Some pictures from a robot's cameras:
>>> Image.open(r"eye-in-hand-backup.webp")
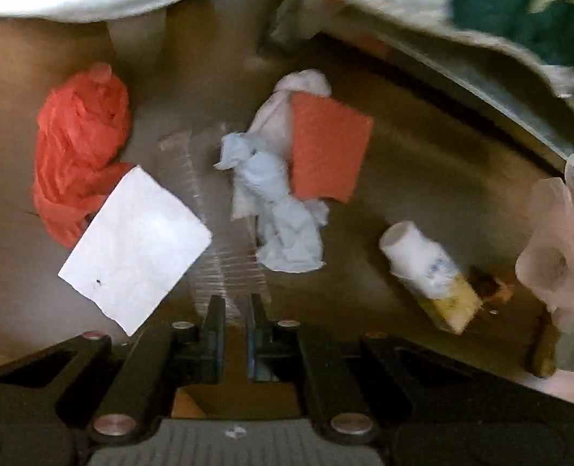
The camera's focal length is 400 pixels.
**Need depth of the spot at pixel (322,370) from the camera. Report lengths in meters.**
0.080 m

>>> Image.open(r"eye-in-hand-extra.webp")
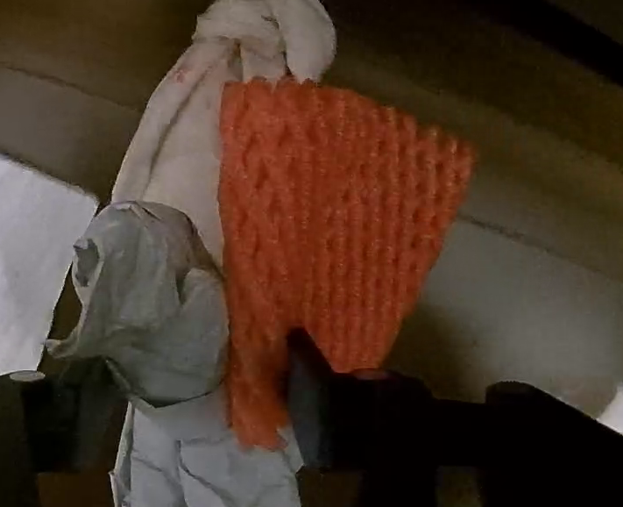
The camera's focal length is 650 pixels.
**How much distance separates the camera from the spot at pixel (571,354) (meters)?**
0.299 m

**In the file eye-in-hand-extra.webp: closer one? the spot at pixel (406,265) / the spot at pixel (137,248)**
The spot at pixel (137,248)

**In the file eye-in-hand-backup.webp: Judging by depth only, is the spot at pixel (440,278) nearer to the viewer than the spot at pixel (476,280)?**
Yes

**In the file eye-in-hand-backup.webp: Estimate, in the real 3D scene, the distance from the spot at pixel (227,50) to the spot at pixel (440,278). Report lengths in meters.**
0.297 m

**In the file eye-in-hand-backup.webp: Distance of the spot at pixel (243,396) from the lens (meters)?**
0.381 m

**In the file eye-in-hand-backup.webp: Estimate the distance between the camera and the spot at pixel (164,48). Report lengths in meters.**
0.324 m

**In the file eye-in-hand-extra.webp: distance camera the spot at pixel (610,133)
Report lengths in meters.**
0.286 m

